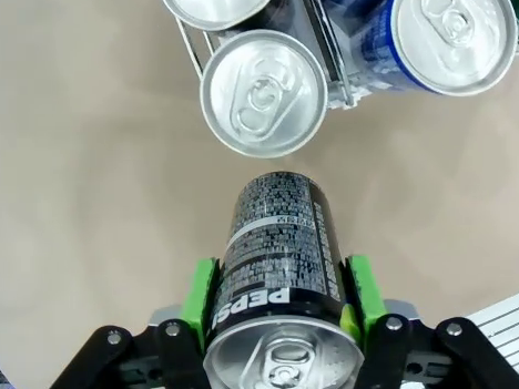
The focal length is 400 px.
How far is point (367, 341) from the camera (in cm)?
9.9
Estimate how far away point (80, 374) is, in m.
0.080
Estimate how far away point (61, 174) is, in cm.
30.9
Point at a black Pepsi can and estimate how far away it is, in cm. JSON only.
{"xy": [274, 267], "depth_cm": 12.1}
